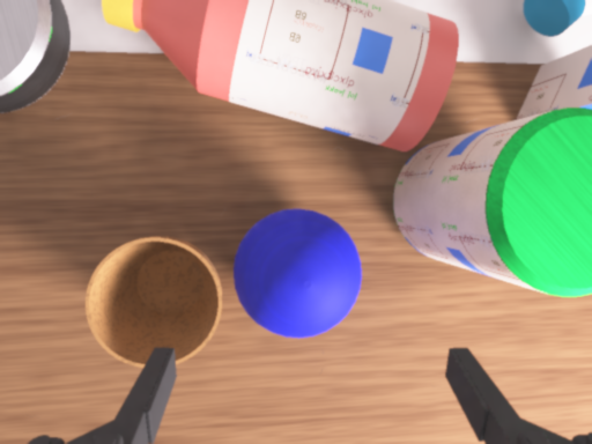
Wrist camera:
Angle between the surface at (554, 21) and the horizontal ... 90°
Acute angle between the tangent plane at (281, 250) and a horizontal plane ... 35°
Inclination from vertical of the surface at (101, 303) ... 5°
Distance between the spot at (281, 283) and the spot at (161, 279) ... 3.5 inches
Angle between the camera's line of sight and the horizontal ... 82°
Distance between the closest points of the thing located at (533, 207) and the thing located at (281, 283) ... 1.4 inches
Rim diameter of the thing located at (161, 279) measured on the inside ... 2.3 inches
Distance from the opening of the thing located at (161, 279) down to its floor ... 2.0 inches
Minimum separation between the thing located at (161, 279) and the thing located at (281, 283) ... 0.3 inches
